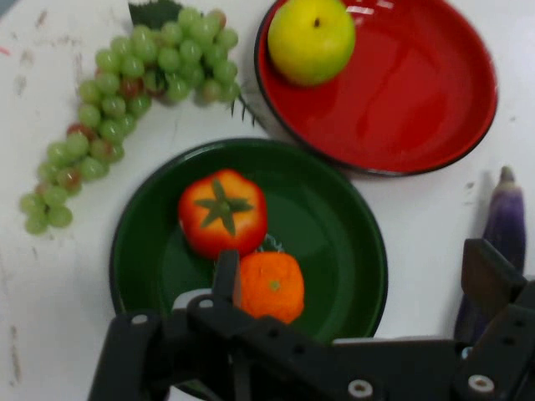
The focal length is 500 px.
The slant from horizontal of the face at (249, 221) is 24°.
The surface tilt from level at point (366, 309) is 54°.
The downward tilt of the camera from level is 66°.
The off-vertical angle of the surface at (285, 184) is 62°.
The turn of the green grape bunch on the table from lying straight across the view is 45°.
